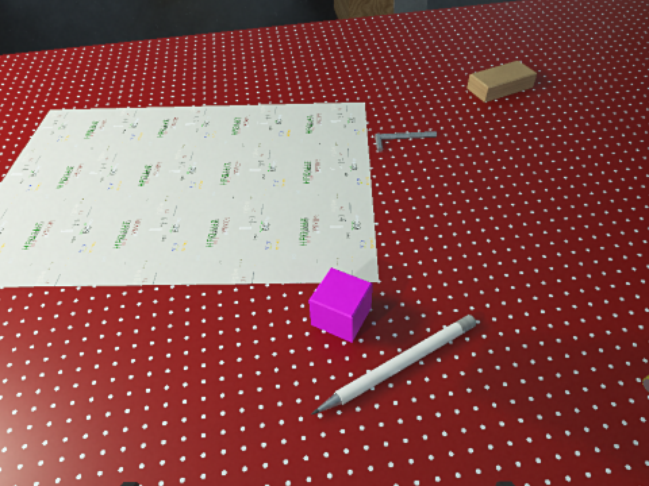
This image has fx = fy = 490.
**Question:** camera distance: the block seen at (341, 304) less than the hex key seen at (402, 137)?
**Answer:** Yes

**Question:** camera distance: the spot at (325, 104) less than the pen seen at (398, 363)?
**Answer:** No

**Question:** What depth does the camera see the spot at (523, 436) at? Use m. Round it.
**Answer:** Somewhere near 0.25 m.

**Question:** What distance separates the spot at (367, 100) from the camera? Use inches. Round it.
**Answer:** Roughly 18 in.

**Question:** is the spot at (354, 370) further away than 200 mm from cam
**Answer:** Yes

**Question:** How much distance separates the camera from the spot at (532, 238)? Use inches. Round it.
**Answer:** Roughly 13 in.

